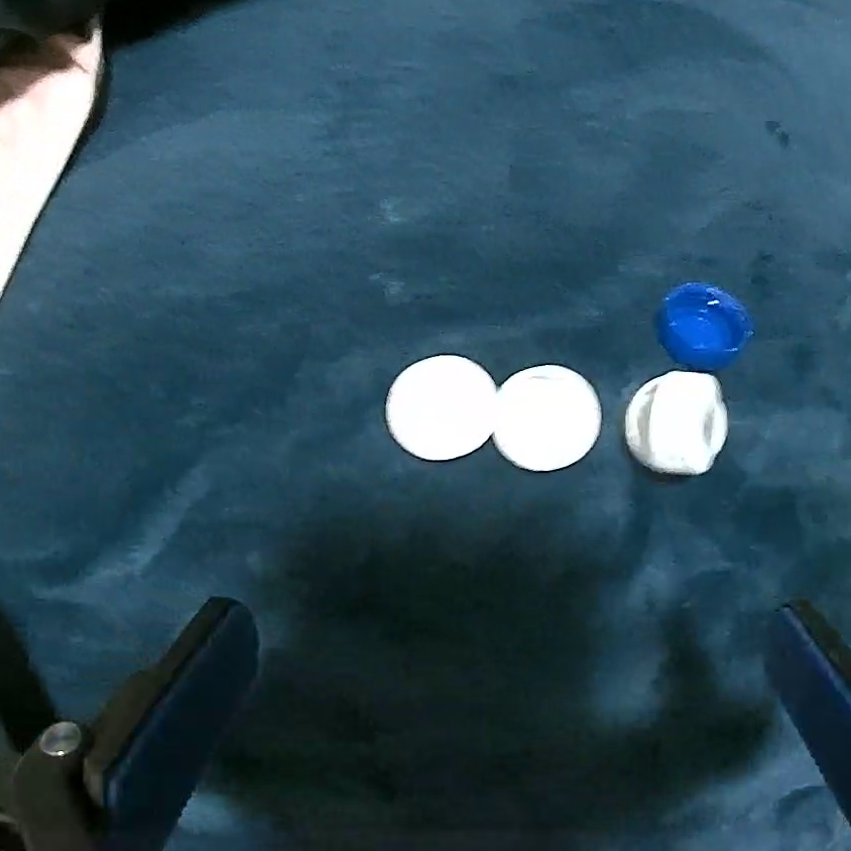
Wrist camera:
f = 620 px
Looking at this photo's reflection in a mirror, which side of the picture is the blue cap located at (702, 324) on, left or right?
left

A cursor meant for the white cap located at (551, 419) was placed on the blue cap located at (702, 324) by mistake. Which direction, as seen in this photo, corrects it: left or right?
left

